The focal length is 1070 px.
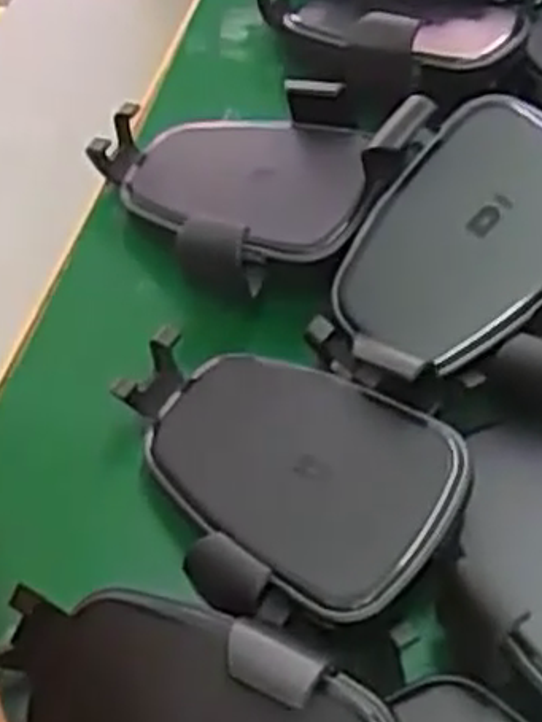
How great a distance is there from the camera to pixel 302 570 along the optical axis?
313 mm

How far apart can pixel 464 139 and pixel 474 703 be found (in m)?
0.187

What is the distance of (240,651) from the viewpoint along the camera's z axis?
0.277 meters

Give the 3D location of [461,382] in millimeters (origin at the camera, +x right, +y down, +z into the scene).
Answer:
(64, 7, 361)

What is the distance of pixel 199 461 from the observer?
0.345 m

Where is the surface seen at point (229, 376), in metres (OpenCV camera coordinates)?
(-0.014, 0.005, 0.366)

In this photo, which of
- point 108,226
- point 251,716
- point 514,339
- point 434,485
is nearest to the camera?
point 251,716

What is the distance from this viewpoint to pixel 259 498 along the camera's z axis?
0.329 metres

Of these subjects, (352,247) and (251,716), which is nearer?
(251,716)

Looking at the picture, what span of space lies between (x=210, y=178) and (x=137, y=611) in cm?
18.2

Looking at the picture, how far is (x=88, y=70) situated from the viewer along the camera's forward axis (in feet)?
6.178

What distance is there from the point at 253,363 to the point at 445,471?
79 millimetres

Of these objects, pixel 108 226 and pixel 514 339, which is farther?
pixel 108 226

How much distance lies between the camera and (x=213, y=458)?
344 millimetres

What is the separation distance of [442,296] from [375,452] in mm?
91

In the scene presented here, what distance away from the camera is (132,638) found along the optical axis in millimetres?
300

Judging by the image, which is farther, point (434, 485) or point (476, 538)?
point (476, 538)

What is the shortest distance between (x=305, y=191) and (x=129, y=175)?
0.252ft

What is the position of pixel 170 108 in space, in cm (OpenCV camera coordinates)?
(-4.8, -12.0, 50.2)

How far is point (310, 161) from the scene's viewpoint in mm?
411

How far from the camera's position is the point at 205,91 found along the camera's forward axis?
0.496 metres

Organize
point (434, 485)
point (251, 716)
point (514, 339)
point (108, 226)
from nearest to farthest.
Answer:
1. point (251, 716)
2. point (434, 485)
3. point (514, 339)
4. point (108, 226)

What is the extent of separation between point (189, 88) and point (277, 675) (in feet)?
1.006
